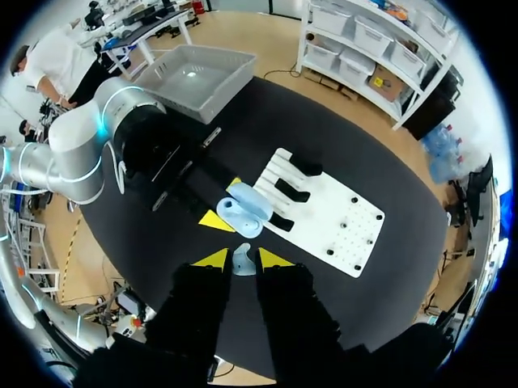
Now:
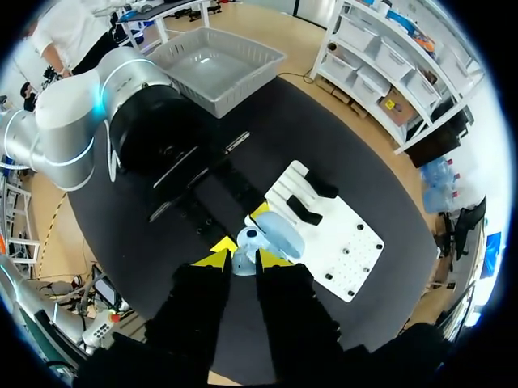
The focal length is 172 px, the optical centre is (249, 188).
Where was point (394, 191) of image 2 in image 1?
[386, 161]
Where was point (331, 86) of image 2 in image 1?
[318, 76]
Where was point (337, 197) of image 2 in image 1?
[324, 174]
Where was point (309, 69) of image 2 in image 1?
[294, 63]
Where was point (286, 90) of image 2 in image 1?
[266, 87]
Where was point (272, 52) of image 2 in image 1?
[244, 55]
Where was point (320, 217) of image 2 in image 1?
[308, 194]
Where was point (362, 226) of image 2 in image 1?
[356, 199]
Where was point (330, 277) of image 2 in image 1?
[332, 253]
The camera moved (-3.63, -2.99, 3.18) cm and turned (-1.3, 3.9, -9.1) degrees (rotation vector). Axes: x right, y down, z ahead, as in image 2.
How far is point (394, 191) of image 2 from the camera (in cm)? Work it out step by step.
Same point in image 1: (386, 161)
Lens distortion: too large to triangulate
Depth ≈ 32.6 cm
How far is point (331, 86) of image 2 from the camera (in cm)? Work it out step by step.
Same point in image 1: (318, 76)
Lens distortion: too large to triangulate
Depth ≈ 131.3 cm
